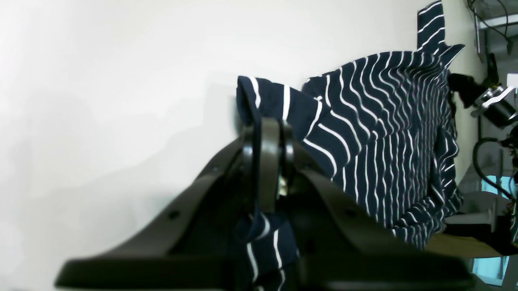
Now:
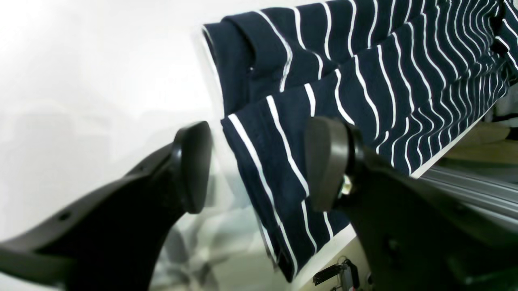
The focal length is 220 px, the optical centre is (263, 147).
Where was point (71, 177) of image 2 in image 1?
out of view
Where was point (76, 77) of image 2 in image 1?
out of view
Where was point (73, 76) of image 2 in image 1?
out of view
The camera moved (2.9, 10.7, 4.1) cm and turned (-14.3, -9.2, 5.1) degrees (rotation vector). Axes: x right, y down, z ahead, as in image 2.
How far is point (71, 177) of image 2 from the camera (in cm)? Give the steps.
Match in image 1: out of view, so can't triangulate
Estimated depth ~ 11.6 cm
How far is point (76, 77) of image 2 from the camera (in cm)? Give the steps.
Match in image 1: out of view, so can't triangulate
Estimated depth ~ 10.8 cm
